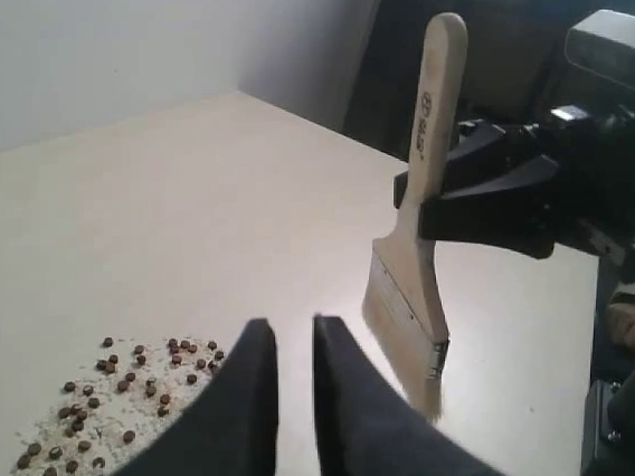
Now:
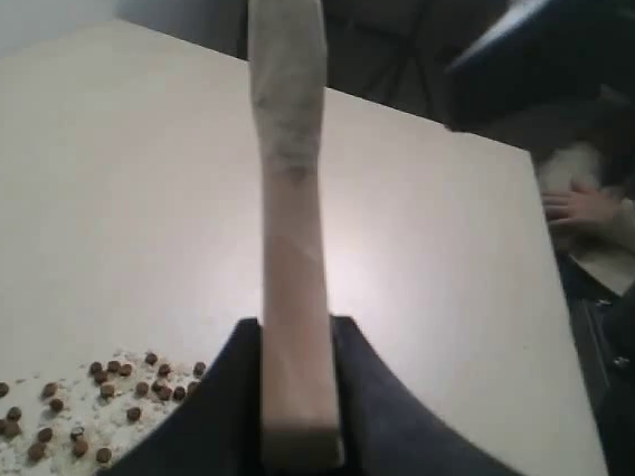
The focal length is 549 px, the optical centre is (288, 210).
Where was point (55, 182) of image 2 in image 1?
[172, 212]
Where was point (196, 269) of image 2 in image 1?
[260, 292]
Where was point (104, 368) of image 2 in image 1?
[178, 344]
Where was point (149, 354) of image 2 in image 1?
[211, 342]
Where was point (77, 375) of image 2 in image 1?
[159, 345]
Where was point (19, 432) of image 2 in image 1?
[114, 371]
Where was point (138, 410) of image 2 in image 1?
[195, 377]
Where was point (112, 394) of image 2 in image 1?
[179, 363]
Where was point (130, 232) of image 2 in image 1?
[217, 256]
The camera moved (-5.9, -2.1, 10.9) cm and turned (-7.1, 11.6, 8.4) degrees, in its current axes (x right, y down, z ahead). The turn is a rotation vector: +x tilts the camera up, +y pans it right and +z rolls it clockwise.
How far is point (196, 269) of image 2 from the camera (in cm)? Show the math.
Match in image 1: (260, 292)
Lens distortion: small
With the camera's turn undone = (260, 292) rotated by (7.1, -11.6, -8.4) degrees = (155, 236)
Parallax in x = 155 - 196 = -41 px
Pixels from centre = 155 - 288 = -133 px
Depth = (focal length * move right - pixels from centre * move ahead) / parallax = (549 * (-5.9) - (-133) * 10.9) / (-41) = (-3239.1 - (-1449.7)) / (-41) = -1789.4 / (-41) = 43.6 cm
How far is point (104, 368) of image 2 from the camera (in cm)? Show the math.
Match in image 1: (178, 344)
Lens distortion: small
With the camera's turn undone = (178, 344) rotated by (7.1, -11.6, -8.4) degrees = (78, 303)
Parallax in y = 303 - 368 = -65 px
Pixels from centre = 303 - 210 = 93 px
Depth = (focal length * move down - pixels from centre * move ahead) / parallax = (549 * (-2.1) - 93 * 10.9) / (-65) = (-1152.9 - 1013.7) / (-65) = -2166.6 / (-65) = 33.3 cm
